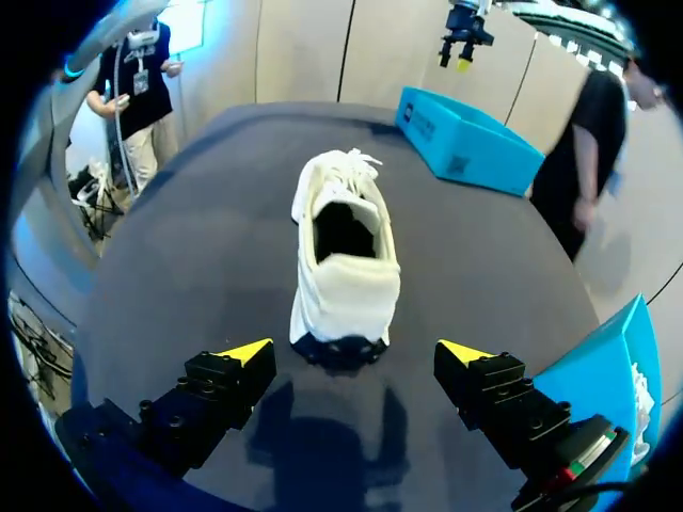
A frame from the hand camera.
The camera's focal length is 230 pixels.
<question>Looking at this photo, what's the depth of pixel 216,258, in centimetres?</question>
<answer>Estimated at 23.6 cm.</answer>
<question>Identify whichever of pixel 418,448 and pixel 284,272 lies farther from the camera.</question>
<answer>That would be pixel 284,272.</answer>
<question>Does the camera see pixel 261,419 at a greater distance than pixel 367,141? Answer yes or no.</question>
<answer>no</answer>
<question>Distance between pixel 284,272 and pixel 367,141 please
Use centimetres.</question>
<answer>I get 41.0 cm.</answer>
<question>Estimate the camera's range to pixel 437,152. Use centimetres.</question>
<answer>Around 41.6 cm.</answer>
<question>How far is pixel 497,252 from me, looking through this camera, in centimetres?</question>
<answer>The depth is 32.0 cm.</answer>
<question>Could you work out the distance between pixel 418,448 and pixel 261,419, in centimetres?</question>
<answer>Somewhere around 14.1 cm.</answer>
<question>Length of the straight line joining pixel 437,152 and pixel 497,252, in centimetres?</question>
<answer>~24.7 cm</answer>
